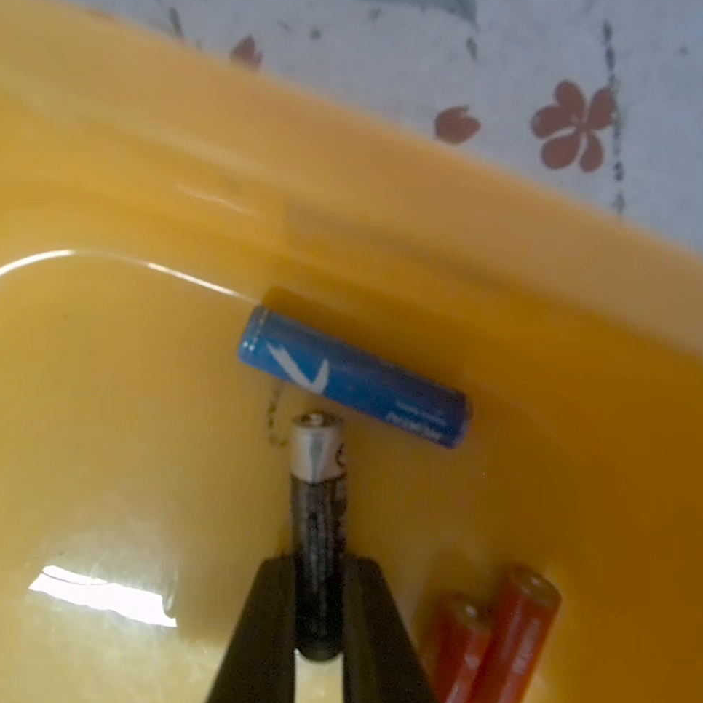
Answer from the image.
1. Okay, and how long is the blue battery located at [355, 377]?
about 4.4 cm
2. Any idea how far the black battery located at [319, 504] is from the blue battery located at [355, 377]?
about 2.2 cm
3. Depth to the black battery located at [319, 504], please.
about 8.7 cm
4. From this photo, how wide is the blue battery located at [355, 377]?
about 1.0 cm
